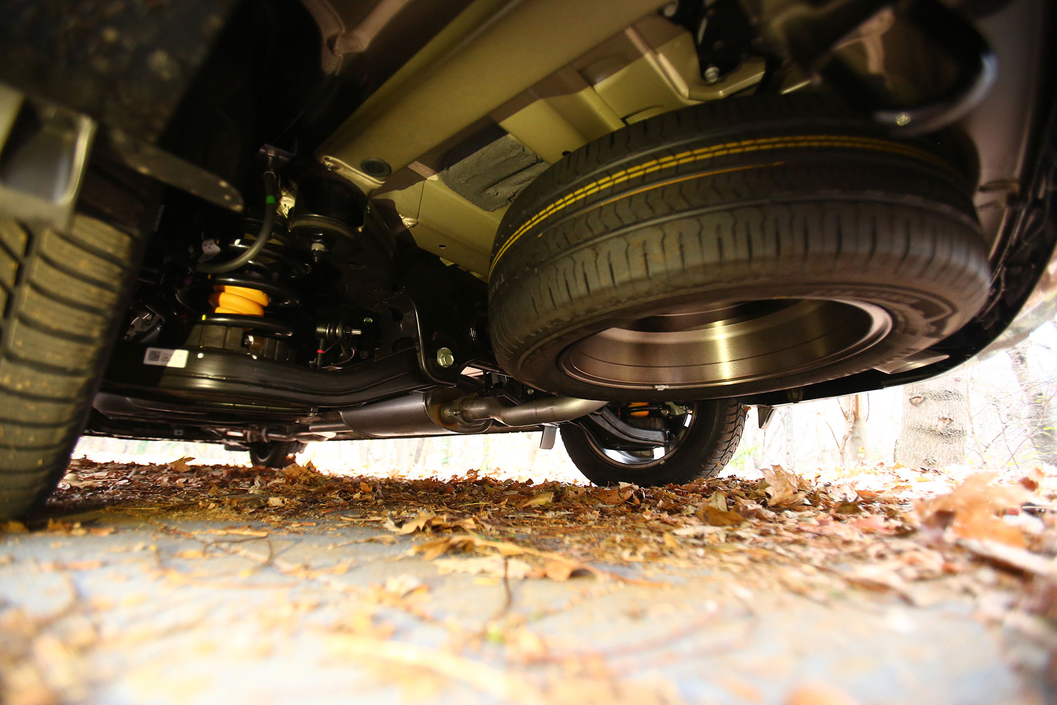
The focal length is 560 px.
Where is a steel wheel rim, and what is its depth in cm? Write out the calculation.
Location: (727, 343)
Endpoints: (559, 362), (889, 321)
Span in pixels = √((889 - 559)² + (362 - 321)²) = 333 px
True span ≈ 52.8 cm
Depth = focal length · true span / span in pixels = 560 · 52.8 / 333 = 88.8 cm
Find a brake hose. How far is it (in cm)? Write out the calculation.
Location: (260, 235)
Endpoints: (222, 273), (275, 177)
Span in pixels = √((275 - 222)² + (273 - 177)²) = 110 px
True span ≈ 14.0 cm
Depth = focal length · true span / span in pixels = 560 · 14.0 / 110 = 71.3 cm
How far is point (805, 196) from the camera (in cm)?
55.7
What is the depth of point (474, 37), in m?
0.589
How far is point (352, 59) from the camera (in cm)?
62.1
